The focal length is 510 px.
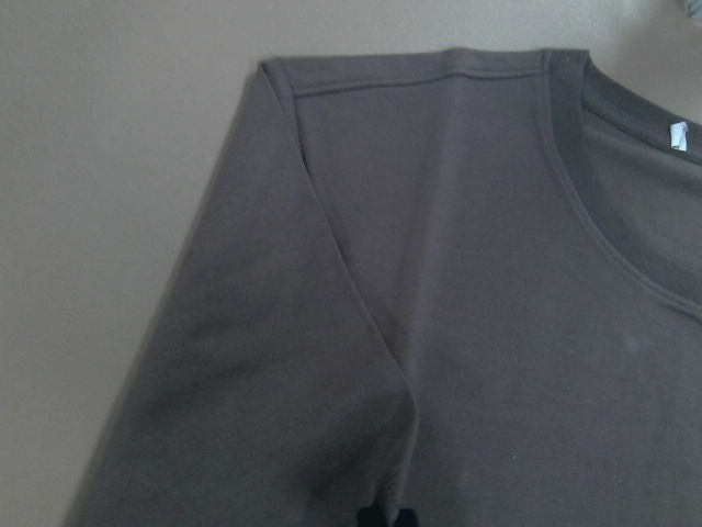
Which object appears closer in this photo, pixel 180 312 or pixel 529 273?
pixel 180 312

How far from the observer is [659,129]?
262 mm

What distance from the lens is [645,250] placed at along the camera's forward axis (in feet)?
0.801

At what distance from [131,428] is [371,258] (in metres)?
0.108

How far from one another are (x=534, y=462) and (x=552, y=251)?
9.1cm

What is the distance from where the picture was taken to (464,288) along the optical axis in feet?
0.710

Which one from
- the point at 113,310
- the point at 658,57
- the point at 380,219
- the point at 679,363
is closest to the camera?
the point at 113,310

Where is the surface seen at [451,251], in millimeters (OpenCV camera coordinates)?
(43, -6, 219)

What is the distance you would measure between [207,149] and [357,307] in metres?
0.086

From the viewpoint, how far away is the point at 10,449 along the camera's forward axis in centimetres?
16.5

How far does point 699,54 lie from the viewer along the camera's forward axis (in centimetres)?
28.1

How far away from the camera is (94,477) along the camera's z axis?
0.553ft

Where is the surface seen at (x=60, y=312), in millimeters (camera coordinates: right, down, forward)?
(-101, 16, 177)

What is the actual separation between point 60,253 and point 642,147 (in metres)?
0.266

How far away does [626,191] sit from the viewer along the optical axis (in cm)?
24.9

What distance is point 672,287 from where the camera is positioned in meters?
0.244

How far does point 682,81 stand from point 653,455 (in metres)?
0.195

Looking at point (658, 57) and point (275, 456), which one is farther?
point (658, 57)

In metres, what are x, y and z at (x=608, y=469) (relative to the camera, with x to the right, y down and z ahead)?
(0.109, 0.086, 0.216)

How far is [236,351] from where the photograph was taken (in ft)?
0.615

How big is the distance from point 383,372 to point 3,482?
132mm

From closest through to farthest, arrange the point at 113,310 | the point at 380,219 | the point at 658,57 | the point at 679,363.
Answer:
1. the point at 113,310
2. the point at 380,219
3. the point at 679,363
4. the point at 658,57

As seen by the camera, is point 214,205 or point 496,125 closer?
point 214,205
